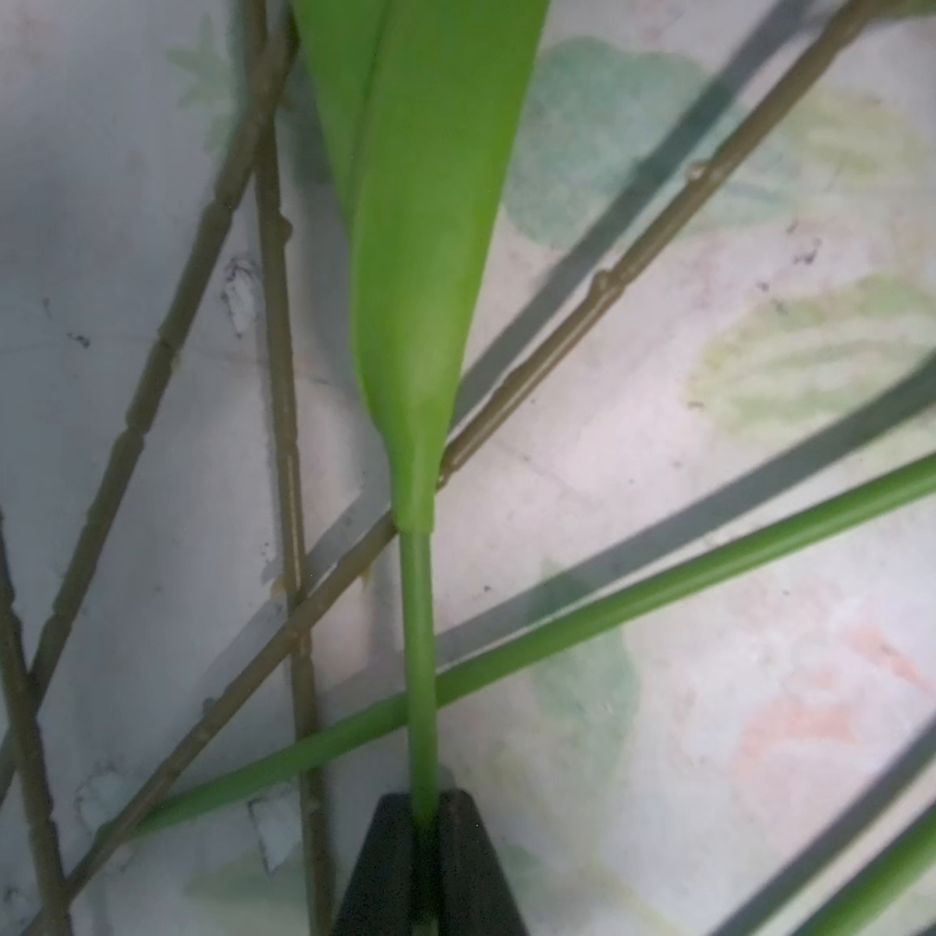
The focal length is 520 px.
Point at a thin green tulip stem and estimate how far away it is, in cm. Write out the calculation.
Pixel: (422, 635)
Edges: (414, 533), (427, 836)
Size in the image = √((427 − 414)² + (836 − 533)²) = 303 px
Physical size ≈ 4.6 cm
Distance from the camera = focal length × physical size / size in the image = 520 × 4.6 / 303 = 7.9 cm
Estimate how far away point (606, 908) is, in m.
0.092
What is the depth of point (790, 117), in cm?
7.9
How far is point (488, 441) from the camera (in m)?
0.087
